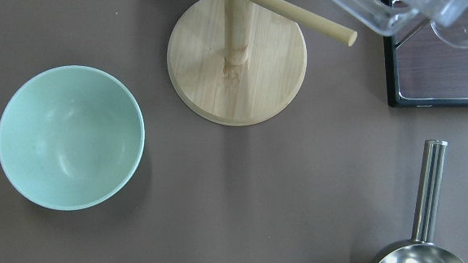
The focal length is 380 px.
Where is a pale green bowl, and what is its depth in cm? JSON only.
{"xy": [71, 129], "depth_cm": 38.8}
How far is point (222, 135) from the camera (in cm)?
40.1
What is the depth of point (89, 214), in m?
0.390
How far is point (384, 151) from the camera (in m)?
0.397
